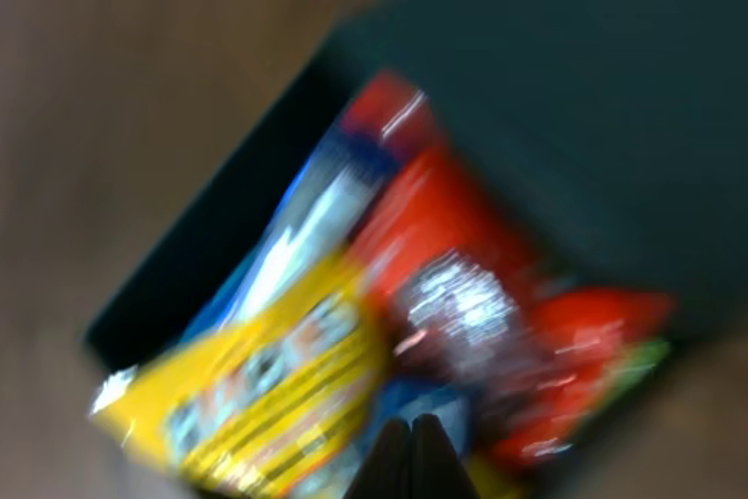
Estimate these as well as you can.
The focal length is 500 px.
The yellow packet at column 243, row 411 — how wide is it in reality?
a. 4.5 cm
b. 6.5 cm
b
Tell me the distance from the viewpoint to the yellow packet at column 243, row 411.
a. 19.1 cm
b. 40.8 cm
a
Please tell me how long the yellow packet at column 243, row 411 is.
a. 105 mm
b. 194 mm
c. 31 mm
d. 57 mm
a
